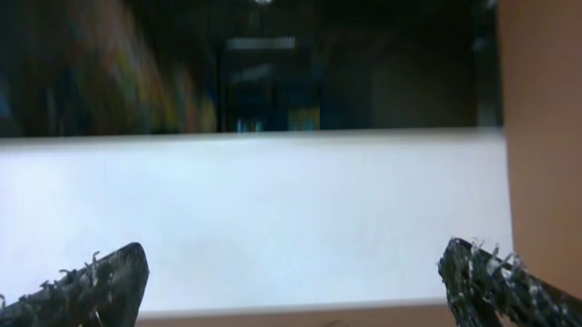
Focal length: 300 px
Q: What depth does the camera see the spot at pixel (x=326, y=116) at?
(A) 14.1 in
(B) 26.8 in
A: (B) 26.8 in
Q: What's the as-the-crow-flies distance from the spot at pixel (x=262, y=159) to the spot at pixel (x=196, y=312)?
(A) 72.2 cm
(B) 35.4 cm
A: (B) 35.4 cm
